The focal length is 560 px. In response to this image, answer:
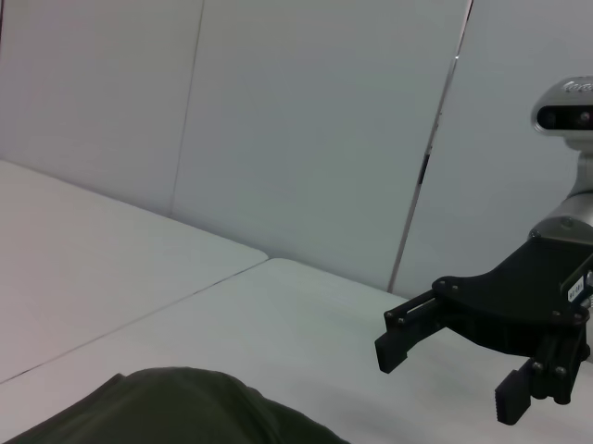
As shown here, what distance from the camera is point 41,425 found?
37.3 centimetres

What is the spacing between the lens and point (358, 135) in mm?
753

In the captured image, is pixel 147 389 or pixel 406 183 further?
pixel 406 183

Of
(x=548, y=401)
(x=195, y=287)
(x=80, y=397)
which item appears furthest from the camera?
(x=195, y=287)

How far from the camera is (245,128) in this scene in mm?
812

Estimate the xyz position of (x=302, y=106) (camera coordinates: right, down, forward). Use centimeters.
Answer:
(1.7, -16.3, 77.4)

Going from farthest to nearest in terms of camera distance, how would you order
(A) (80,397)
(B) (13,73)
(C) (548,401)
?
(B) (13,73) > (C) (548,401) > (A) (80,397)

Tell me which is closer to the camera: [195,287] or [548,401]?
[548,401]

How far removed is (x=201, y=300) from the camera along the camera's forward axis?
24.19 inches

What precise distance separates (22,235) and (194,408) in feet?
1.263

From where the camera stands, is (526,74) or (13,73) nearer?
(526,74)

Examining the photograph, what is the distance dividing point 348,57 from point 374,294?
1.031 feet

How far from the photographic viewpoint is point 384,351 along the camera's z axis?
1.089 feet

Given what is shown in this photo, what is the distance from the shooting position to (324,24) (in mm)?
742

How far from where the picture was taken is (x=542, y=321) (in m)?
0.297

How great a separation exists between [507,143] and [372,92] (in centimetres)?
18.0

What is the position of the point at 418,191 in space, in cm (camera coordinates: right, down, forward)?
(16.6, -4.5, 73.6)

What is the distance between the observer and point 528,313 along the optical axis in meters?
0.304

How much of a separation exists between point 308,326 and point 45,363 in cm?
26.7

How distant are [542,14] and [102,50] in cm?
61.6

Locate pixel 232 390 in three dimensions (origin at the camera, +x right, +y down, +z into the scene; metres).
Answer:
(-0.045, 0.128, 0.439)

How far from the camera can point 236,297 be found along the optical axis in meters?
0.643

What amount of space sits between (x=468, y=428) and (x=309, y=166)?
16.44 inches
